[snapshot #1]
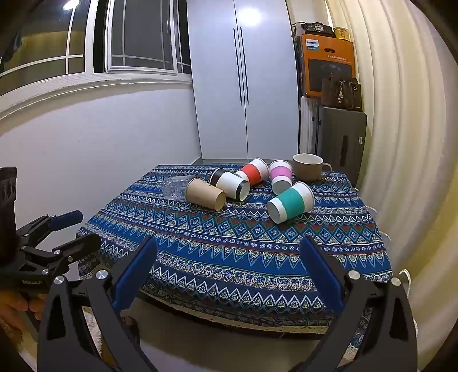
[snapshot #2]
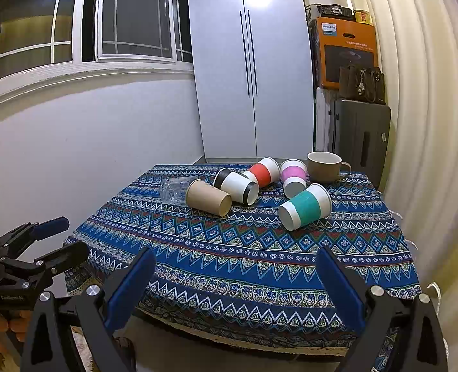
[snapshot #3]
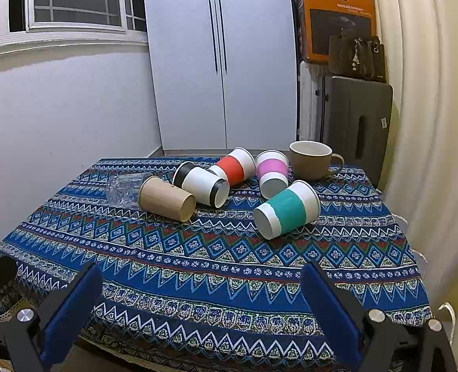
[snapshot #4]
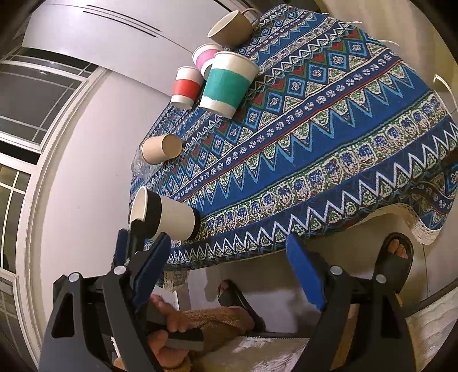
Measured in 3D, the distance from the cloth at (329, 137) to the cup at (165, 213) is 20.3 centimetres.
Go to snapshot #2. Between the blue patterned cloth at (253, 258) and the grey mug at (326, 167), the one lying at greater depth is the grey mug.
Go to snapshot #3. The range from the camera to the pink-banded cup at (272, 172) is 45.4 centimetres.
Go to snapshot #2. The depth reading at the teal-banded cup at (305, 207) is 33.6 centimetres.
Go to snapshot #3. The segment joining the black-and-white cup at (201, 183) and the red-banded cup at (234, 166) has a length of 9.0 centimetres.
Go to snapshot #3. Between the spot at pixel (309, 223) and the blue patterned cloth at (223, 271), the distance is 17.7 centimetres.
